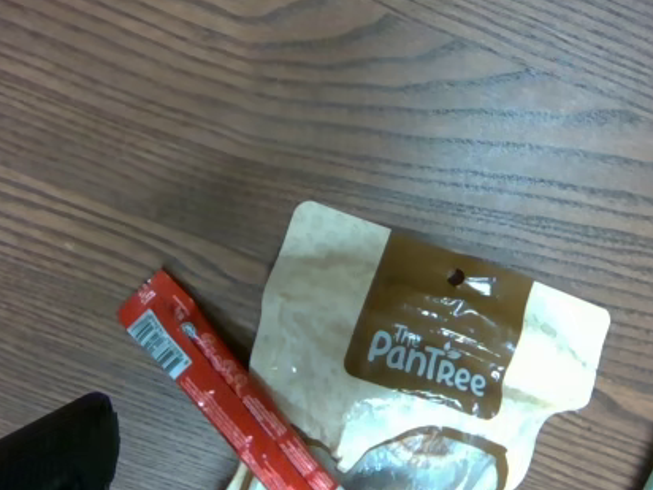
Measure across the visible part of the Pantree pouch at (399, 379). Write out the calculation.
True size ~ 13.4 cm
Endpoints: (259, 331), (539, 427)
Apparent size = sqrt((539 - 259)**2 + (427 - 331)**2) = 296 px
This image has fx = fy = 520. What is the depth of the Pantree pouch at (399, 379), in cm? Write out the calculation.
Depth = focal length * true size / apparent size = 520 * 13.4 / 296 = 23.5 cm
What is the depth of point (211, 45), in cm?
22.0
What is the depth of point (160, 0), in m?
0.217
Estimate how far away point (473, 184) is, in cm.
23.2
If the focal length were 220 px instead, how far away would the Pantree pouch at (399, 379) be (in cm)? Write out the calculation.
Depth = focal length * true size / apparent size = 220 * 13.4 / 296 = 10.0 cm
